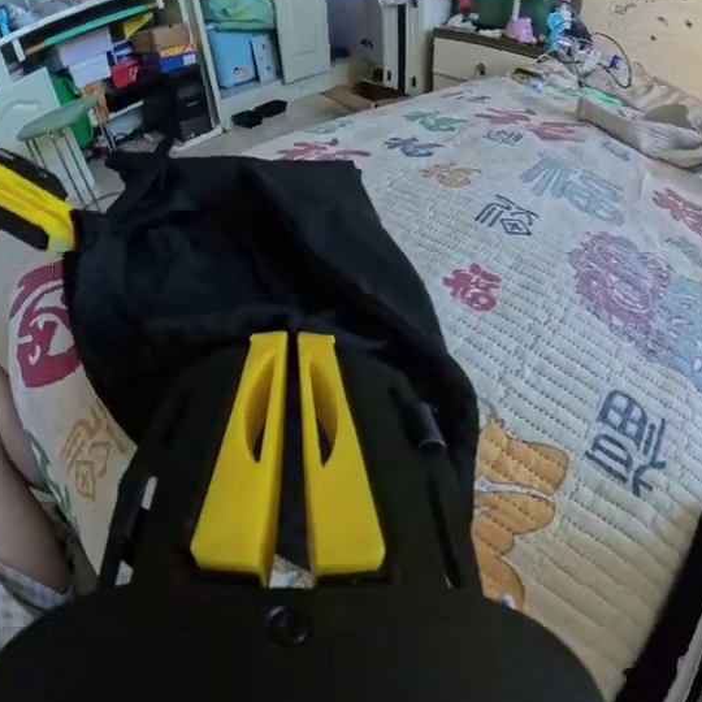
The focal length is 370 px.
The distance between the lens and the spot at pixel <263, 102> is 1.91 metres.
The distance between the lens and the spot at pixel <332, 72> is 2.09 metres.
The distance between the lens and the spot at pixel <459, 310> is 0.29 metres.
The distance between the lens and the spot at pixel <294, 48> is 1.78 metres.
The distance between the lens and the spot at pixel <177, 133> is 1.63 metres.
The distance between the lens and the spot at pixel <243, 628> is 0.04 metres.
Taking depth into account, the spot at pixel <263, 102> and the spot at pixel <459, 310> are 2.29 metres apart.
